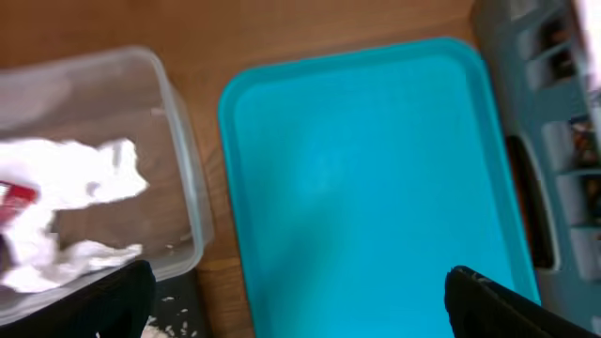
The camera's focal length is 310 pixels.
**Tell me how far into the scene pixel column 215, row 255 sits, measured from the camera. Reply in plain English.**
The distance between the camera and pixel column 215, row 255 comes out to 32.9 centimeters.

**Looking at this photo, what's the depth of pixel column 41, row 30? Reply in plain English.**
The range from the camera to pixel column 41, row 30 is 33.8 centimeters.

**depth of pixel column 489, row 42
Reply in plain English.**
By my estimate, pixel column 489, row 42 is 34.6 centimeters from the camera.

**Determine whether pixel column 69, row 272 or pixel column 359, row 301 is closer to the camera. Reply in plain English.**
Out of pixel column 69, row 272 and pixel column 359, row 301, closest to the camera is pixel column 69, row 272.

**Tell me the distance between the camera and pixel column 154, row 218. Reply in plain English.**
Relative to the camera, pixel column 154, row 218 sits at a depth of 32.7 centimeters.

